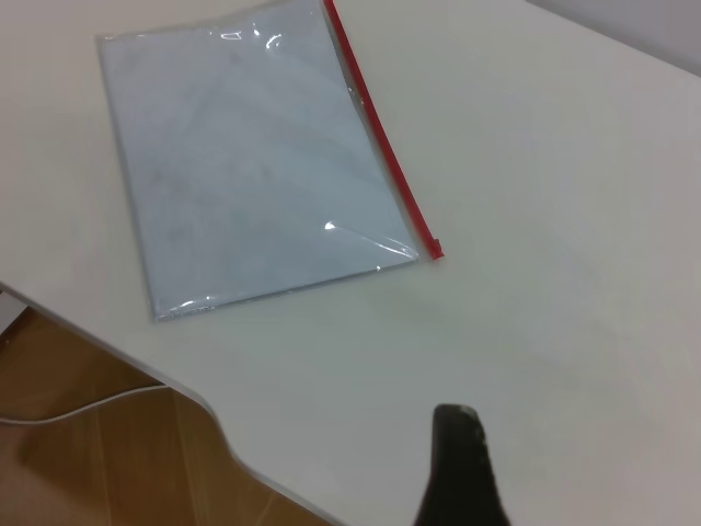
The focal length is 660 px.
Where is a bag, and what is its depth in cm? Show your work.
Pixel: (252, 164)
Opposite edges: (126, 180), (380, 124)
Apparent span = √((380 - 126)² + (180 - 124)²) = 260 px
Physical span ≈ 23.2 cm
Distance = focal length · physical span / apparent span = 660 · 23.2 / 260 = 58.9 cm
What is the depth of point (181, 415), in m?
1.333
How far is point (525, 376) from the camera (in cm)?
51.0
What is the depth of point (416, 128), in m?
0.630
